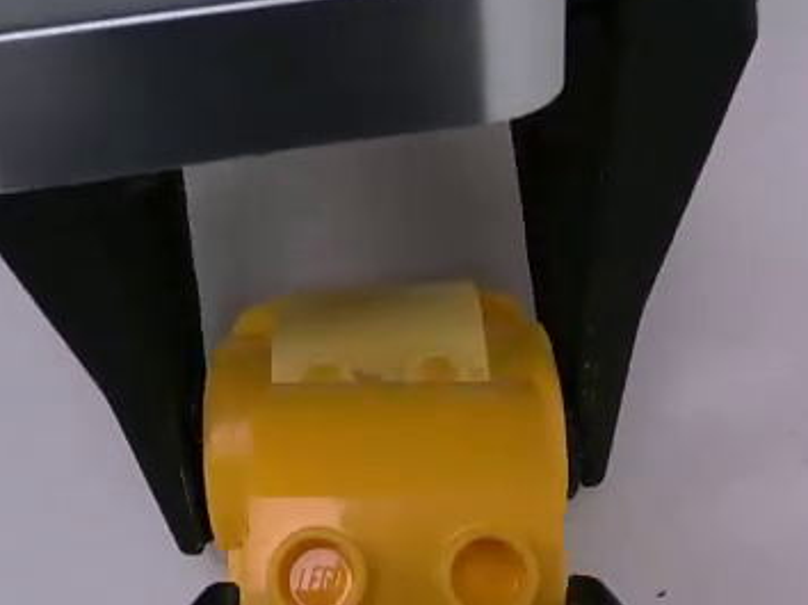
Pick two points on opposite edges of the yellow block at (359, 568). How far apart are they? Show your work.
Physical span ≈ 3.2 cm
Edge pixels: (232, 572), (562, 562)
Span in pixels = √((562 − 232)² + (572 − 562)²) = 330 px
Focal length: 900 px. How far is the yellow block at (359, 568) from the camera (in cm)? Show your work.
Depth = focal length × physical span ÷ span in pixels = 900 × 3.2 ÷ 330 = 8.7 cm
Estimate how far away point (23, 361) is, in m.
0.172
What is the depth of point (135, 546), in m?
0.158
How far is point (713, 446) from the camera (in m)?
0.164
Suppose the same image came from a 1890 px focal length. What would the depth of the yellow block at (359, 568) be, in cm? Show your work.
Depth = focal length × physical span ÷ span in pixels = 1890 × 3.2 ÷ 330 = 18.3 cm
